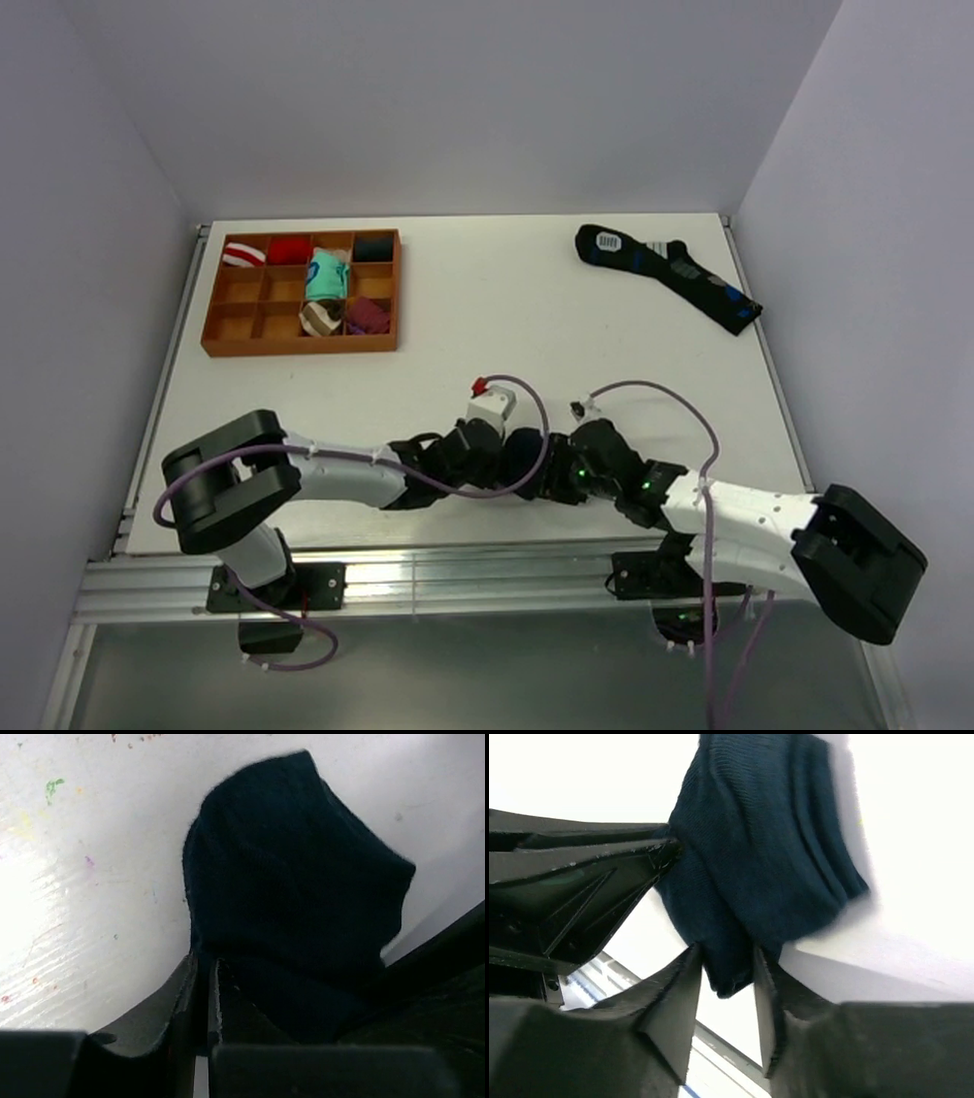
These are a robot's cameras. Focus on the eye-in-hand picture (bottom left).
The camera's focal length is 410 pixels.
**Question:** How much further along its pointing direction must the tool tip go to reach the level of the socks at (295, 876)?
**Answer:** The socks at (295, 876) lies ahead of the gripper tips, along the gripper axis, by 1.3 inches.

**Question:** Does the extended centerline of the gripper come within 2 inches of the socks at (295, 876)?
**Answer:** Yep

